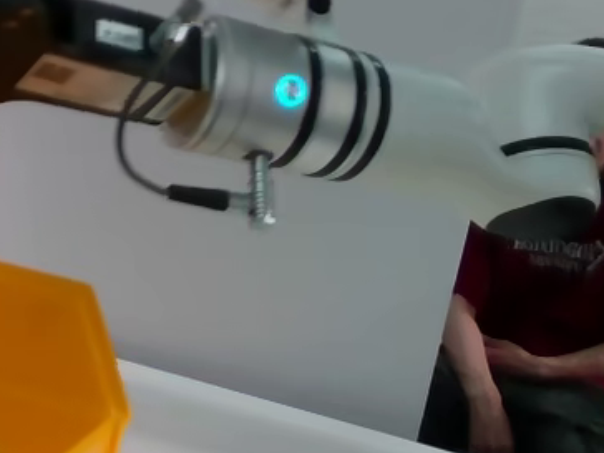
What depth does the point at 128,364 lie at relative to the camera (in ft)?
2.595

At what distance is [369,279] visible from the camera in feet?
2.716

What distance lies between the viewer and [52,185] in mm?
846

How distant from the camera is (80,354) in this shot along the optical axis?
49.2 cm

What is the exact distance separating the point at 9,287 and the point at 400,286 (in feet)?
1.317

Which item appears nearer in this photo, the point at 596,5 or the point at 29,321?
the point at 29,321

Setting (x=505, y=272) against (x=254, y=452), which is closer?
(x=254, y=452)

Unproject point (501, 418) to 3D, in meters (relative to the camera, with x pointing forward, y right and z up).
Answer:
(1.986, 0.379, -0.369)

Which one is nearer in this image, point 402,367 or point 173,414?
point 173,414

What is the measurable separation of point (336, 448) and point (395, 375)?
0.424ft

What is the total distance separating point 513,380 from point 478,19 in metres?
1.419

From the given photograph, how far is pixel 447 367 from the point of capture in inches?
82.17

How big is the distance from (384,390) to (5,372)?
40.7 centimetres

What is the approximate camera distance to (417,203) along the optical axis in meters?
0.819

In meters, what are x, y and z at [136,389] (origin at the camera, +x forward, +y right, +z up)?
(0.740, -0.122, -0.121)

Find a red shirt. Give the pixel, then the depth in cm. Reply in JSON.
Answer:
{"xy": [566, 317], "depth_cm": 218.6}

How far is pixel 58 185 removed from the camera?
84.5cm

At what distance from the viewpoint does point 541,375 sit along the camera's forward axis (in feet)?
6.880
